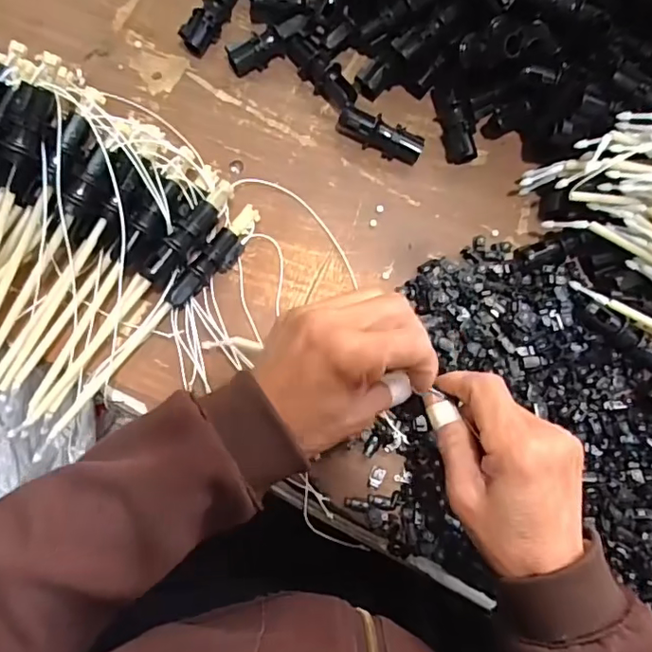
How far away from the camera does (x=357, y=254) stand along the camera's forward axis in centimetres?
41.4

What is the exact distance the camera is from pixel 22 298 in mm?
368

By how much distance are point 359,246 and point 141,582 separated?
0.869 ft

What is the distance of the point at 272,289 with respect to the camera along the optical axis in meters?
0.40

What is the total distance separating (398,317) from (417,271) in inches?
5.05

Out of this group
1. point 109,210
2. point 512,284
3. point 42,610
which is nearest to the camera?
point 42,610

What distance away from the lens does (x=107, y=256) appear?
1.224 feet

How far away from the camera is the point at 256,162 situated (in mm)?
423

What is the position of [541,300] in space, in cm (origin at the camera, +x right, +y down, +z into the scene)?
(15.7, -1.8, 40.2)

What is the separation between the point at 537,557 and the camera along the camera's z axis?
26.7 cm

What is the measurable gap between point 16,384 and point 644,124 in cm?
45.2

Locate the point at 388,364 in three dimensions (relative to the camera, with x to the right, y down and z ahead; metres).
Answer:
(0.030, 0.019, 0.270)

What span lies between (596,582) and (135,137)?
1.210 feet

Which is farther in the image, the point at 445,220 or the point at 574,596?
the point at 445,220

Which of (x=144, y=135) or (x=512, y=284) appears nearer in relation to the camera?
(x=144, y=135)

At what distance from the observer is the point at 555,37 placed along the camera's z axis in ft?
1.32

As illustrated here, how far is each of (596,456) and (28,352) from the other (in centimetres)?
39.1

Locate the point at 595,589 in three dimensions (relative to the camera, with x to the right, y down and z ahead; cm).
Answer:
(13.0, 12.7, 26.5)

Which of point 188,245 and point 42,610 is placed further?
point 188,245

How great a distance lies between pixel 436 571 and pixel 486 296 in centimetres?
19.4

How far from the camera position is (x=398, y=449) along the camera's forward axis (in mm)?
384

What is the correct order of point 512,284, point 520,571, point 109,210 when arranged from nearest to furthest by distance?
point 520,571 → point 109,210 → point 512,284

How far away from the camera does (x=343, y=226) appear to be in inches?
16.37
